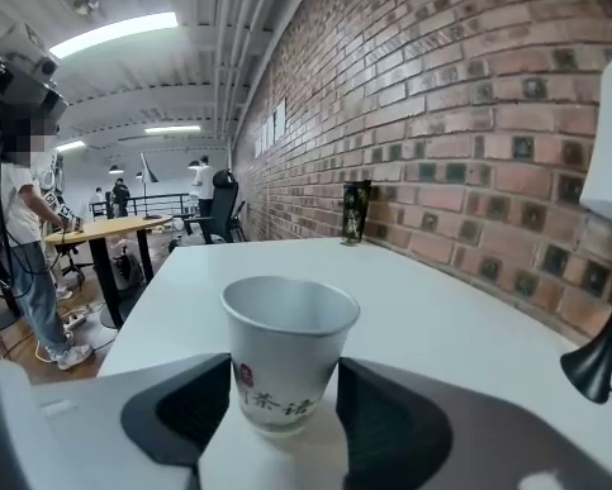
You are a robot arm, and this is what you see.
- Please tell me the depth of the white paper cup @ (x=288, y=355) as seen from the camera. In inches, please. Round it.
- Around 3 in.
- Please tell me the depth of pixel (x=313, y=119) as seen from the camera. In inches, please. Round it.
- Around 38 in.
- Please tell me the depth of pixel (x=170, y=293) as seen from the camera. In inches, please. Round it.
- Around 10 in.
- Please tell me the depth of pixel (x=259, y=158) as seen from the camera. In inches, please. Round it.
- Around 89 in.
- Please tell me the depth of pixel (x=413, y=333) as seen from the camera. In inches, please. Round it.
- Around 8 in.
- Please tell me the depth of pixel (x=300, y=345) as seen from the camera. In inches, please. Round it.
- Around 3 in.
